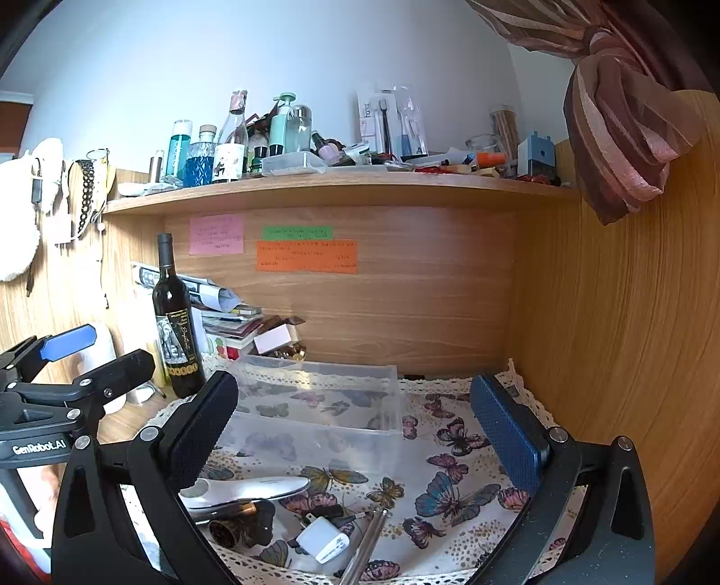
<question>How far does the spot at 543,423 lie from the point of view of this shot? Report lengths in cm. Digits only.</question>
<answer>31</answer>
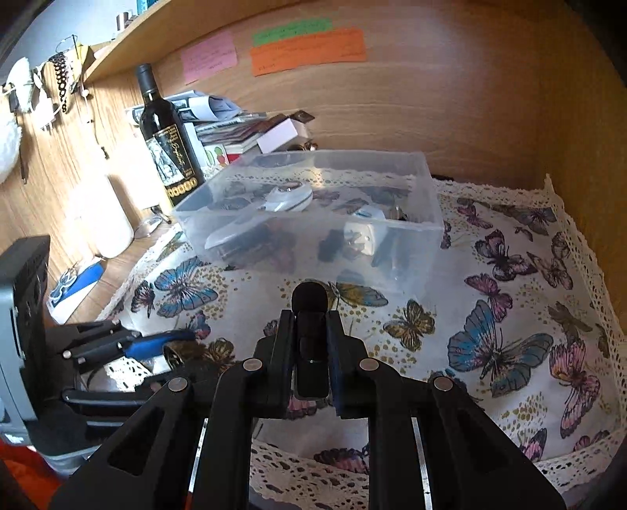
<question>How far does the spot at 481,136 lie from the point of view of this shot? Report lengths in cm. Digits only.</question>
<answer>29</answer>
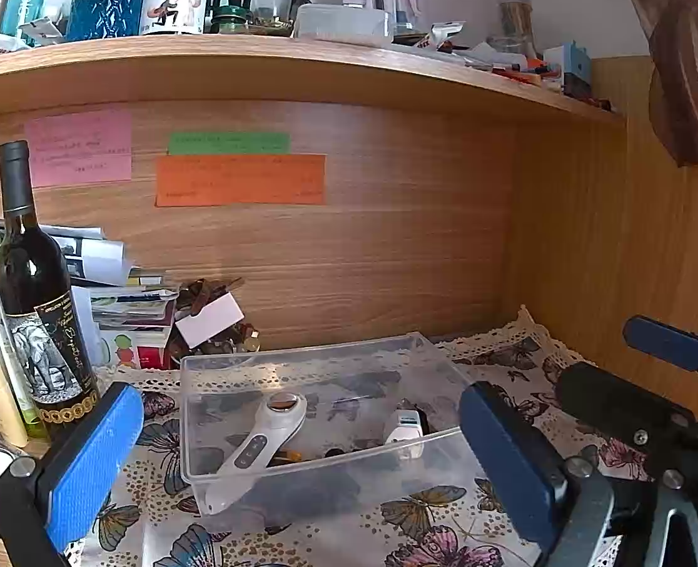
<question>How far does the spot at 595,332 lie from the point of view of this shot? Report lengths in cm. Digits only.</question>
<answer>43</answer>
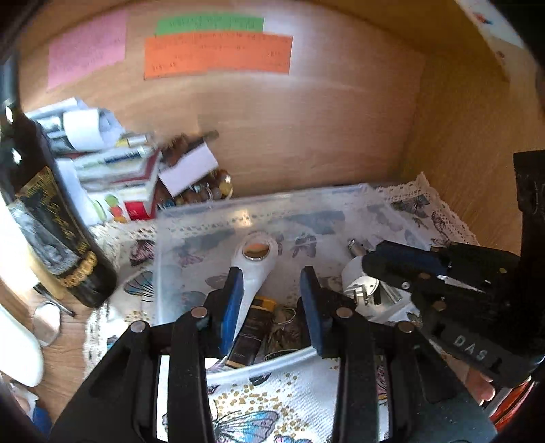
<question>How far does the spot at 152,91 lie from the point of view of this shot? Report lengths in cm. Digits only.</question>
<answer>21</answer>
